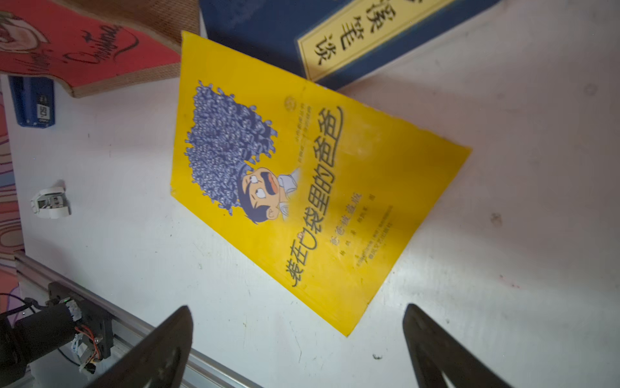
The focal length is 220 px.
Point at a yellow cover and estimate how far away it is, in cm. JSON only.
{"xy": [315, 179], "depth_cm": 15.2}
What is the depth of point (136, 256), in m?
0.297
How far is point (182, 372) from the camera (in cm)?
8.4
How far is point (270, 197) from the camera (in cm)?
17.1
